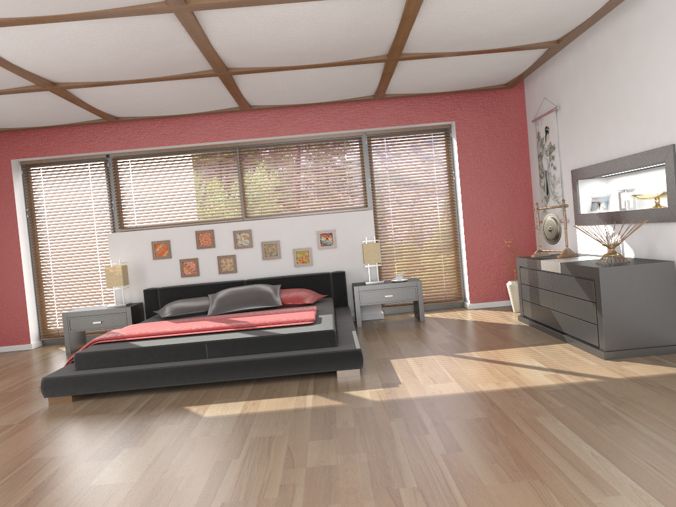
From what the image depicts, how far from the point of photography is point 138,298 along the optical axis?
6.39 m

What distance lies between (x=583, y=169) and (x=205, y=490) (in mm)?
4245

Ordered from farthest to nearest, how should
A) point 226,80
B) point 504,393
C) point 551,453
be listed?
1. point 226,80
2. point 504,393
3. point 551,453

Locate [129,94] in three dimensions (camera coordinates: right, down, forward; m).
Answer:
(-1.80, -1.38, 5.07)

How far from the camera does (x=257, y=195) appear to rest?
22.0 feet

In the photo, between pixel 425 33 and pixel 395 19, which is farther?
pixel 425 33

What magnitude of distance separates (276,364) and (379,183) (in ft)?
10.6

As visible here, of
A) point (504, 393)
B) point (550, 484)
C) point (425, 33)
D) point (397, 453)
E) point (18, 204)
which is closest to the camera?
point (550, 484)

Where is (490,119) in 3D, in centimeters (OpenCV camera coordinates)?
(169, -148, 649)

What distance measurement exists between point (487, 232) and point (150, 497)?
4986mm

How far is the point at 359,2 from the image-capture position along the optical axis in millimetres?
3559

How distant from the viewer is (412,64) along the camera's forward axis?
5037 mm

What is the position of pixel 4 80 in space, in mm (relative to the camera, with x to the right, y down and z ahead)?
(-2525, -1314, 4439)

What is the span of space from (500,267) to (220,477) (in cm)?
475

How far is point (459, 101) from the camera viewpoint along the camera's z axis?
6.48 metres

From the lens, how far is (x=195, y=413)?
3456 mm

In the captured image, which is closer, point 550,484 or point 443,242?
point 550,484

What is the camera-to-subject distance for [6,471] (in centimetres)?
279

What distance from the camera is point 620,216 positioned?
459 cm

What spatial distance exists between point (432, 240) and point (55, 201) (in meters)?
4.31

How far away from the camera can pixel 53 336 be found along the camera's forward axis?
21.9 ft

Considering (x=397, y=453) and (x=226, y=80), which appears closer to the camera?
(x=397, y=453)

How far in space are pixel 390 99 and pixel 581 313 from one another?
3329 millimetres
